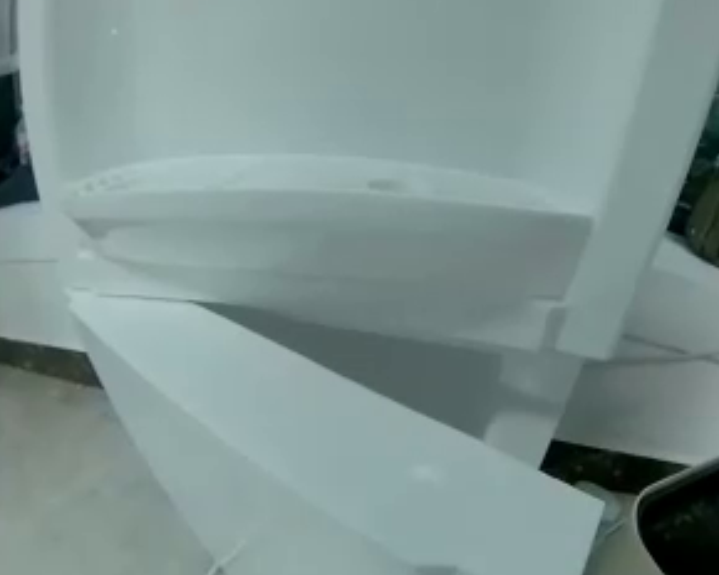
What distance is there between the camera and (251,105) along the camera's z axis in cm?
16.7

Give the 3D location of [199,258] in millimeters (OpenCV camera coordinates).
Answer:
(-62, -13, 156)

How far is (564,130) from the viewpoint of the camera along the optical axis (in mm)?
126

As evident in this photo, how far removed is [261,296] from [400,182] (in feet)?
0.249

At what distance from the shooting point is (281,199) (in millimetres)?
129

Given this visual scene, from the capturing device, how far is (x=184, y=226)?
14.5cm

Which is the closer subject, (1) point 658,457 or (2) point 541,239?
(2) point 541,239

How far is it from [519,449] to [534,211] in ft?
0.547

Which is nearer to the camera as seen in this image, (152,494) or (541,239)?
(541,239)

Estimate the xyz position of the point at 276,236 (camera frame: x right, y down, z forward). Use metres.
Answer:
(-0.028, -0.018, 0.138)

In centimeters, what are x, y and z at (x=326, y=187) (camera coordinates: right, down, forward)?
(-1.1, -3.1, 12.6)

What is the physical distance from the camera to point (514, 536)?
0.237 feet

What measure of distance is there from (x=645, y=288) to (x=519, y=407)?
0.288m

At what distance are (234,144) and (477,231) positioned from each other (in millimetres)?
114

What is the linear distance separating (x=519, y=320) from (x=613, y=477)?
0.526 metres

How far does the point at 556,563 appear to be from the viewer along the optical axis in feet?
0.210

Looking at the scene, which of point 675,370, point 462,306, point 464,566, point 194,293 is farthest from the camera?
point 675,370

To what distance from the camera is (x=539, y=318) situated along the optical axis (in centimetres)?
13.1

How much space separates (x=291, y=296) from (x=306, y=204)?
4.8cm

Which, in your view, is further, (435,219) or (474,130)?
(474,130)

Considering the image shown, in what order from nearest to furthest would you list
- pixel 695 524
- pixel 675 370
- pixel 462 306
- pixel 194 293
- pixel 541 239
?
pixel 541 239, pixel 462 306, pixel 194 293, pixel 695 524, pixel 675 370

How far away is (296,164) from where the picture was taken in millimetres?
156

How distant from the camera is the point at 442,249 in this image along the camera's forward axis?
0.404ft
